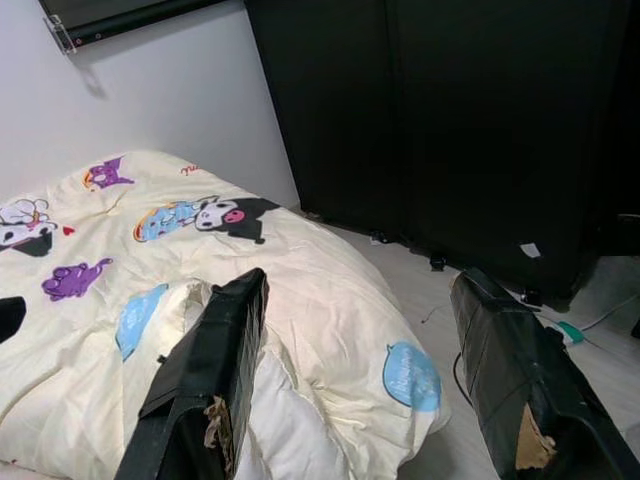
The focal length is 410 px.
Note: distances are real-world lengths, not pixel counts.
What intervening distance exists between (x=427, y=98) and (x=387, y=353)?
653 millimetres

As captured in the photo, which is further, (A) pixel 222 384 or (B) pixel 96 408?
(B) pixel 96 408

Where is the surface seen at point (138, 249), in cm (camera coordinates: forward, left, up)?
(67.9, 30.0, -2.5)

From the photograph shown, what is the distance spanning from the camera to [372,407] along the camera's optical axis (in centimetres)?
47.0

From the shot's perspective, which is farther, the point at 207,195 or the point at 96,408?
the point at 207,195

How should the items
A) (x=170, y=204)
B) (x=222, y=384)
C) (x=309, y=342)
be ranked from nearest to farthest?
1. (x=222, y=384)
2. (x=309, y=342)
3. (x=170, y=204)

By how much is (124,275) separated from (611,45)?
2.768 ft

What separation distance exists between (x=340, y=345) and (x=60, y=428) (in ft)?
0.97

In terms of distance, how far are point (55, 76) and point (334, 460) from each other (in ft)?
3.19

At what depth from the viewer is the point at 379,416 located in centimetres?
46.7

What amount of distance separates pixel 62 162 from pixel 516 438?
1.12 meters

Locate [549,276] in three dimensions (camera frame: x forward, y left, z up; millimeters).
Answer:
(997, -564, -102)

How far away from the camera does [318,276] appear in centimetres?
57.3

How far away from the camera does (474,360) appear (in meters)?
0.09

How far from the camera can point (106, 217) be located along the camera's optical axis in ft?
2.58

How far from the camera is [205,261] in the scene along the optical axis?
0.63 m

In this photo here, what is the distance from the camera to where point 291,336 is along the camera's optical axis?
1.665 ft

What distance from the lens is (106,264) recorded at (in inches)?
25.76

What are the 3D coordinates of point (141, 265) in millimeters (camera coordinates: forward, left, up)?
(639, 277, -48)

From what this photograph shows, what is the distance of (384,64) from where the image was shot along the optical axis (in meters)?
0.96

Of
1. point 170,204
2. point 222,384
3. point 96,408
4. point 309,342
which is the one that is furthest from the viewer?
point 170,204

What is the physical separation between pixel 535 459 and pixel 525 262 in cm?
106.8

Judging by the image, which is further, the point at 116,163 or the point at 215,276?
the point at 116,163
